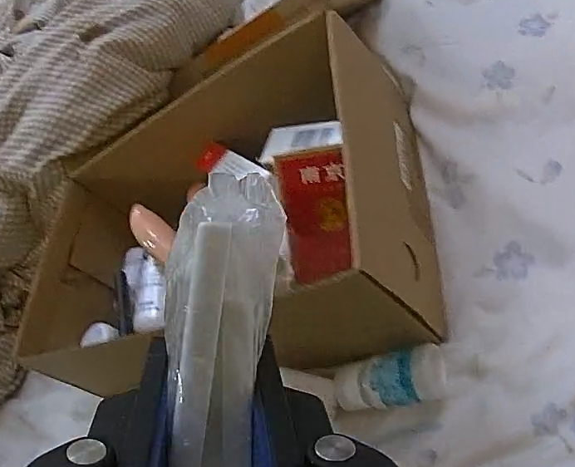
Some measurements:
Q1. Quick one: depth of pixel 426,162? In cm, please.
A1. 31.6 cm

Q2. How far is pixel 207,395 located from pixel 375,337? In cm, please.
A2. 16.0 cm

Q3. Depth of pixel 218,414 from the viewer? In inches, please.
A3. 3.7 in

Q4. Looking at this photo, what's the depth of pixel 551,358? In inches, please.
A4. 8.4 in

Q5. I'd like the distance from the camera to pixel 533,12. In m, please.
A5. 0.299 m

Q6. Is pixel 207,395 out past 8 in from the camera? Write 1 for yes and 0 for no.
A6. 0

